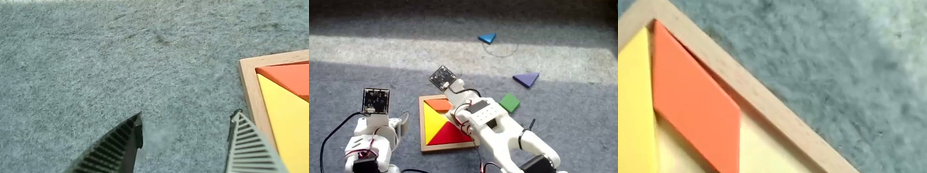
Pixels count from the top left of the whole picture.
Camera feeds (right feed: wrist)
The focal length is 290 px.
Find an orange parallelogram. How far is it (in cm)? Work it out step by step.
Position in the image: (694, 99)
Edge pixels: (671, 124), (715, 81)
Size in the image = √((715 − 671)² + (124 − 81)²) = 62 px
True size ≈ 2.5 cm
Distance = focal length × true size / size in the image = 290 × 2.5 / 62 = 11.7 cm
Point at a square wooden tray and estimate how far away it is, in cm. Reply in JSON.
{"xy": [782, 116], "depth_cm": 12.5}
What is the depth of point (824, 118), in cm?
13.3
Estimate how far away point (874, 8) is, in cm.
13.6
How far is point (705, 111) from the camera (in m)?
0.119
